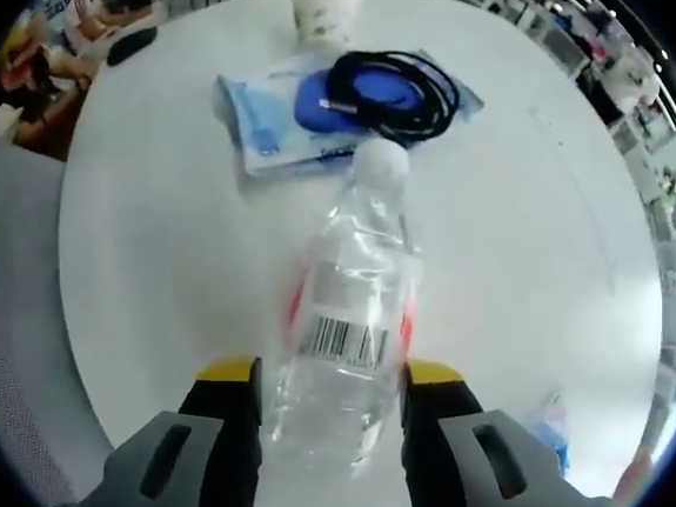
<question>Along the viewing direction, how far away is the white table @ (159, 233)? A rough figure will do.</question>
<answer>136 millimeters</answer>
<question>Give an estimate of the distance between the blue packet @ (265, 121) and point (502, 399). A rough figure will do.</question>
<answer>268 millimeters</answer>
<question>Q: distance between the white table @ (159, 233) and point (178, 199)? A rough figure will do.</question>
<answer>27 millimeters</answer>
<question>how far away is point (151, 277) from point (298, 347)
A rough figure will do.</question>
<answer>116 millimeters</answer>
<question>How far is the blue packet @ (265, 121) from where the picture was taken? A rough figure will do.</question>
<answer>152 millimeters</answer>
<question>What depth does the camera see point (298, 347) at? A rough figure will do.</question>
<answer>86 millimeters</answer>
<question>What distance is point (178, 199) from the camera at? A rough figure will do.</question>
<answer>143 millimeters</answer>
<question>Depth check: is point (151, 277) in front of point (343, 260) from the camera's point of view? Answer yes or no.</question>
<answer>no</answer>
